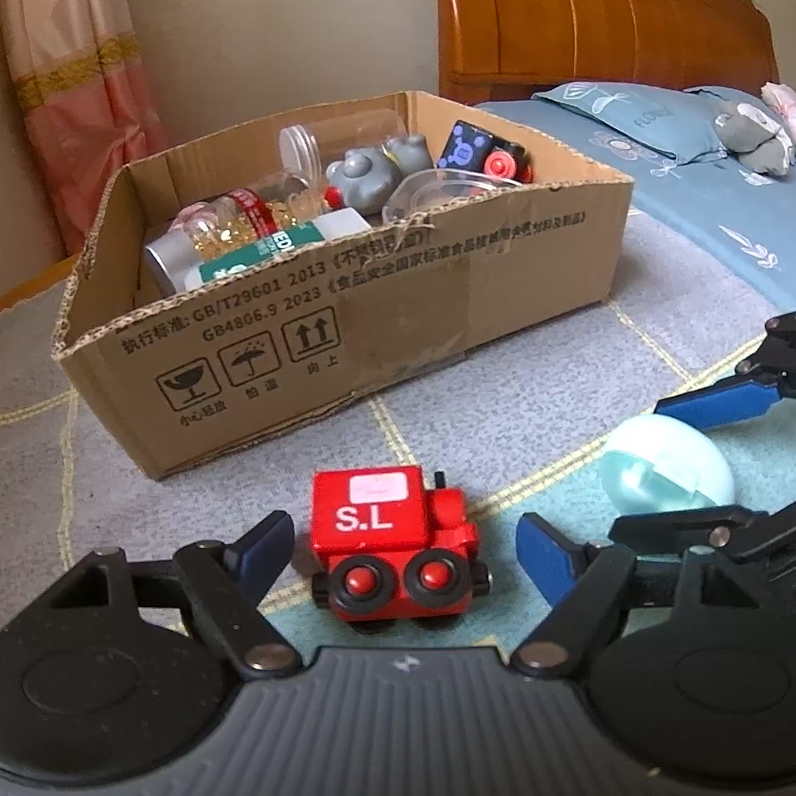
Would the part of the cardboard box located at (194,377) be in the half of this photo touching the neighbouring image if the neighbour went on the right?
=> no
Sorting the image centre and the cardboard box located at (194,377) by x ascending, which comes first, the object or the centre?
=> the object
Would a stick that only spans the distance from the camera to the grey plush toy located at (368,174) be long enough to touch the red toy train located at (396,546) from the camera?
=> yes
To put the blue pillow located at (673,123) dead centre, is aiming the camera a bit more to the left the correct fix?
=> no
